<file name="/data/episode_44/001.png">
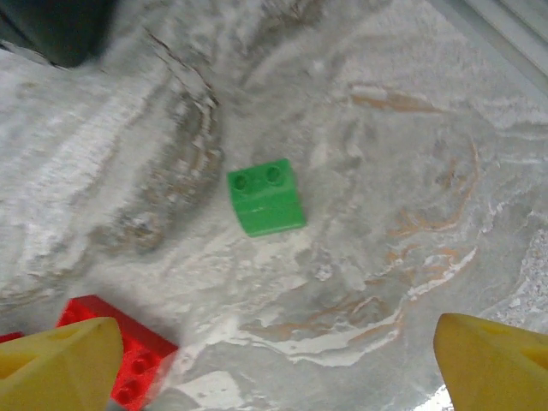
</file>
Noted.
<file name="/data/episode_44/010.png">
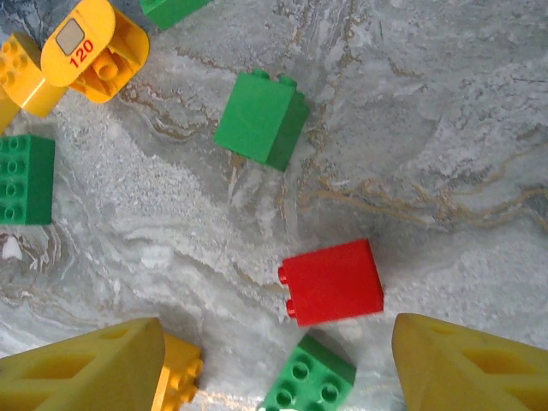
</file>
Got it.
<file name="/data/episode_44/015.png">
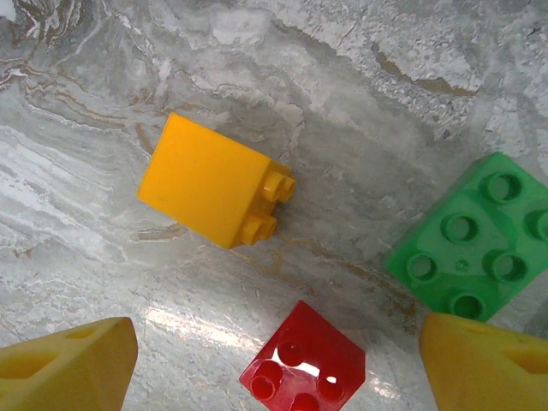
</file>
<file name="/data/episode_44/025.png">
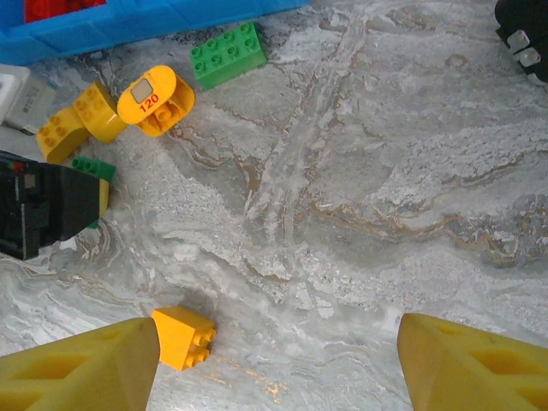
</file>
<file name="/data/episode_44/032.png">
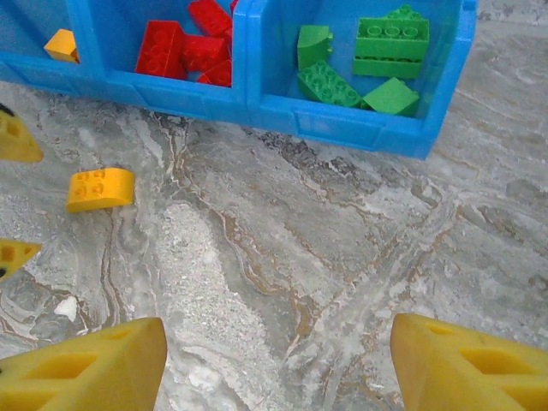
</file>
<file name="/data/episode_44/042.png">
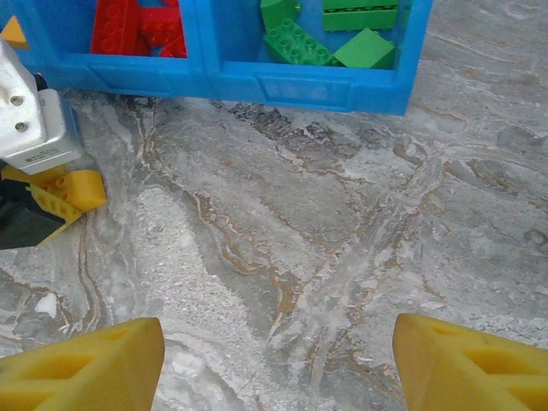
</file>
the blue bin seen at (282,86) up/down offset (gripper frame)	46mm up
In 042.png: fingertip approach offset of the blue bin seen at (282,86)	196mm
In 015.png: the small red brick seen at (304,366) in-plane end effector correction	9mm right, 24mm down
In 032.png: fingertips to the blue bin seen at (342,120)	205mm
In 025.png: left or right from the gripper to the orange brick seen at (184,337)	Left
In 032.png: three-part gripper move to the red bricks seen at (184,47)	93mm left, 74mm up, 310mm forward
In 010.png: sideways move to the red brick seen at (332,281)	24mm right
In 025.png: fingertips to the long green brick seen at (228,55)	40mm left, 67mm up, 243mm forward
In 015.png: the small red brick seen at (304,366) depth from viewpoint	111mm
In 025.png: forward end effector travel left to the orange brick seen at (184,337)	106mm
